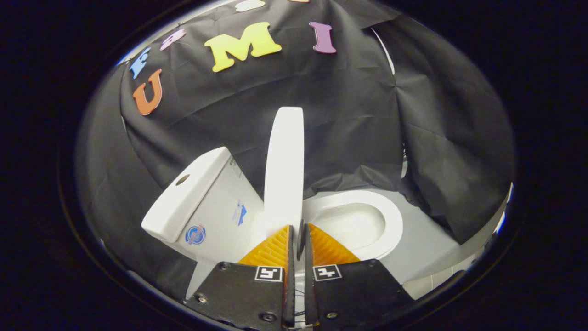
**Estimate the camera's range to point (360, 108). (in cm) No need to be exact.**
85 centimeters

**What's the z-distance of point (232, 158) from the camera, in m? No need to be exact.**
0.45 meters

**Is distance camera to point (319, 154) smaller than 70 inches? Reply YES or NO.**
YES

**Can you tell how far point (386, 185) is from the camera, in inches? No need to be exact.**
40 inches

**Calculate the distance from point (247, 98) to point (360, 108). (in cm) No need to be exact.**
72 centimeters

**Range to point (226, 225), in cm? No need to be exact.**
30 centimeters

